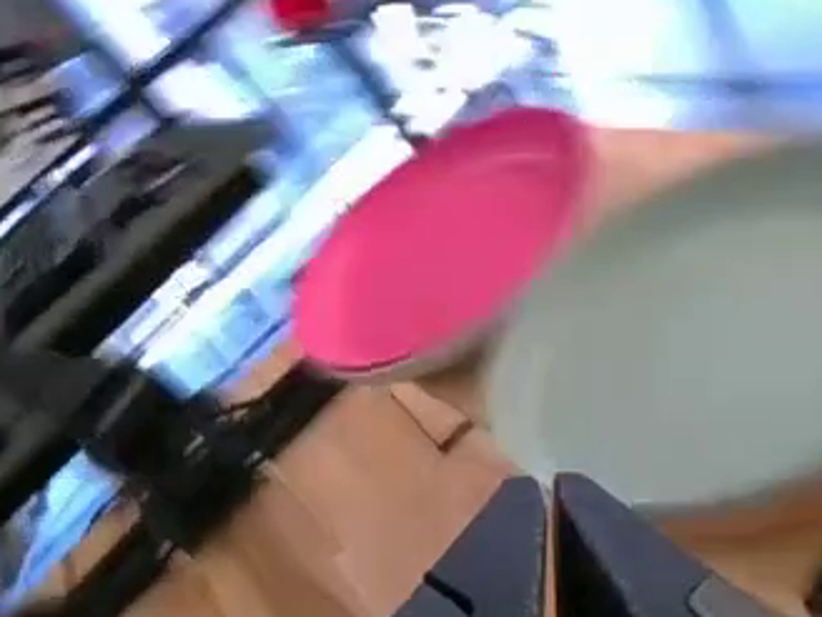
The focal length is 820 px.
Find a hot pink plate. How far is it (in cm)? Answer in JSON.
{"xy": [442, 242], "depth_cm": 48.0}
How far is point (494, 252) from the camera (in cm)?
44.9
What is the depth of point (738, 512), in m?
0.252
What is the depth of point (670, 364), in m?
0.322
